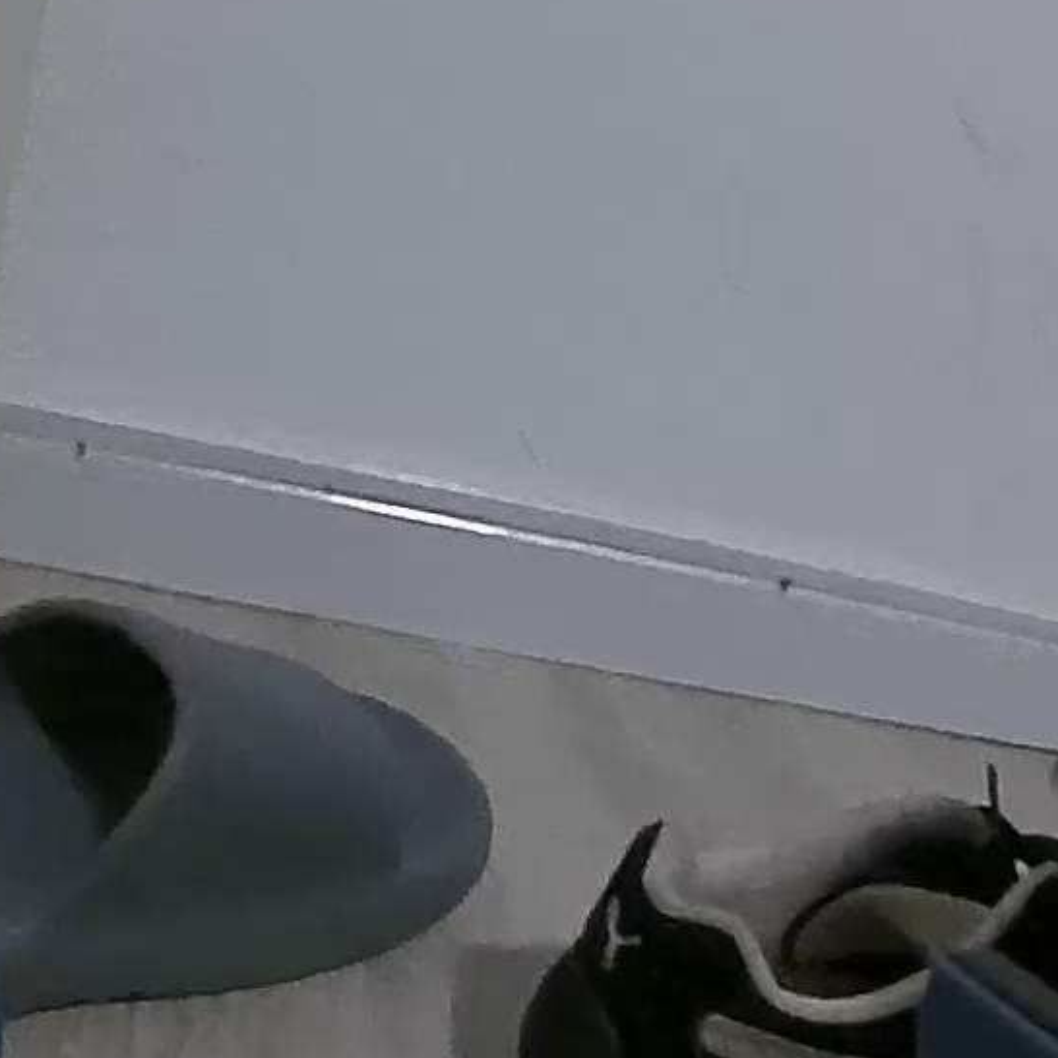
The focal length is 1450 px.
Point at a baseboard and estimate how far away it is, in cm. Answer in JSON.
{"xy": [57, 489], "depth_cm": 51.6}
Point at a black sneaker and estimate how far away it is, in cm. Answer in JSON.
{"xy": [725, 1031], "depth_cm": 28.1}
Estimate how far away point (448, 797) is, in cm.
39.9
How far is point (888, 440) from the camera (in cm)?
57.3
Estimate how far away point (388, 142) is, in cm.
49.5
